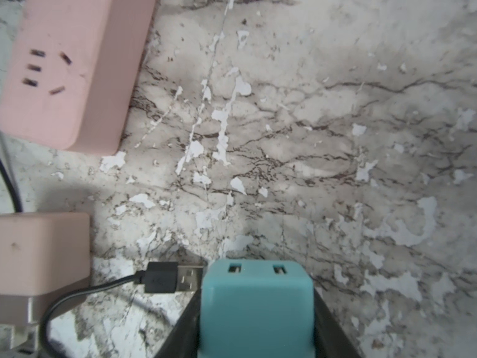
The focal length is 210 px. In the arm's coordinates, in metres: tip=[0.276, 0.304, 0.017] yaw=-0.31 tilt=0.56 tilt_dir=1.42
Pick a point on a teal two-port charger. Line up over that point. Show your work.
Teal two-port charger: pixel (255, 327)
Going straight down, the gripper lands at: (251, 302)
Gap right in the picture ≈ 0.004 m
Gap up in the picture ≈ 0.004 m
Picture right, in the arm's axes = (cos(yaw), sin(yaw)) = (cos(-0.31), sin(-0.31)) = (0.952, -0.305)
Picture up, in the arm's axes = (-sin(yaw), cos(yaw)) = (0.305, 0.952)
Move = gap right · picture right + gap up · picture up = 0.004 · (0.952, -0.305) + 0.004 · (0.305, 0.952) = (0.005, 0.003) m
Target = tip + move = (0.276, 0.304) + (0.005, 0.003) = (0.281, 0.307) m
Distance to move = √(0.005² + 0.003²) = 0.006 m
Lined up before moving (within 0.02 m)? 0.006 < 0.02, so yes
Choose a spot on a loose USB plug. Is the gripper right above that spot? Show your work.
Loose USB plug: pixel (173, 277)
Going straight down, the gripper lands at: (251, 302)
Gap right in the picture ≈ -0.039 m
Gap up in the picture ≈ 0.010 m
Picture right, in the arm's axes = (cos(yaw), sin(yaw)) = (cos(-0.31), sin(-0.31)) = (0.952, -0.305)
Picture up, in the arm's axes = (-sin(yaw), cos(yaw)) = (0.305, 0.952)
Move = gap right · picture right + gap up · picture up = -0.039 · (0.952, -0.305) + 0.010 · (0.305, 0.952) = (-0.034, 0.021) m
Target = tip + move = (0.276, 0.304) + (-0.034, 0.021) = (0.242, 0.325) m
Distance to move = √((-0.034)² + 0.021²) = 0.040 m
Lined up (within 0.02 m)? 0.040 ≥ 0.02, so no
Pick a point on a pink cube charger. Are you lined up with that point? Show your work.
Pink cube charger: pixel (30, 265)
Going straight down, the gripper lands at: (251, 302)
Gap right in the picture ≈ -0.096 m
Gap up in the picture ≈ 0.017 m
Picture right, in the arm's axes = (cos(yaw), sin(yaw)) = (cos(-0.31), sin(-0.31)) = (0.952, -0.305)
Picture up, in the arm's axes = (-sin(yaw), cos(yaw)) = (0.305, 0.952)
Move = gap right · picture right + gap up · picture up = -0.096 · (0.952, -0.305) + 0.017 · (0.305, 0.952) = (-0.086, 0.045) m
Target = tip + move = (0.276, 0.304) + (-0.086, 0.045) = (0.190, 0.349) m
Distance to move = √((-0.086)² + 0.045²) = 0.097 m
Lined up (within 0.02 m)? 0.097 ≥ 0.02, so no
